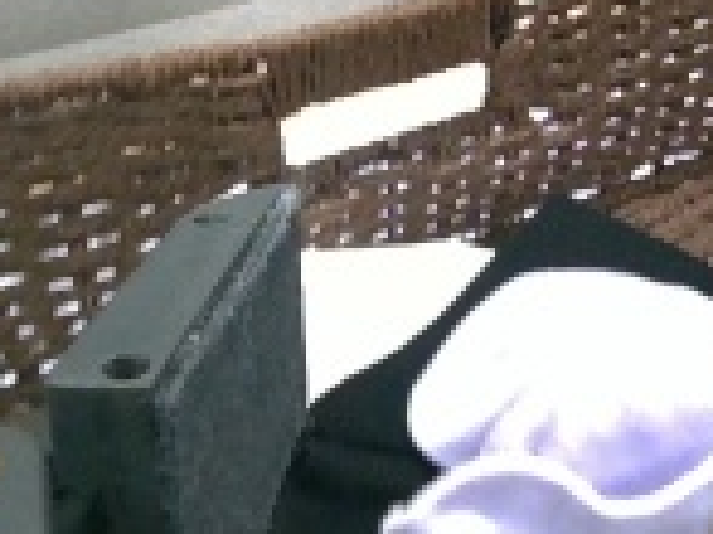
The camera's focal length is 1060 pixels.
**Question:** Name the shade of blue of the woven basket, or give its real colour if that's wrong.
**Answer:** Brown

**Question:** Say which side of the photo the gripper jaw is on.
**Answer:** the left side

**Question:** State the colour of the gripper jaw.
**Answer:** dark grey

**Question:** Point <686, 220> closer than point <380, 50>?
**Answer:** no

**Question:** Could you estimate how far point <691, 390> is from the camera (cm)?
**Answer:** 28.8 cm

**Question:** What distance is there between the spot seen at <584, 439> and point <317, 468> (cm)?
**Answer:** 8.1 cm

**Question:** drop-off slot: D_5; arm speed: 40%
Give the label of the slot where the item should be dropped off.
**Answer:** D_5

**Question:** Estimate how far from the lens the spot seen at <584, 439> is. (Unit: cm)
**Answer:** 27.0 cm

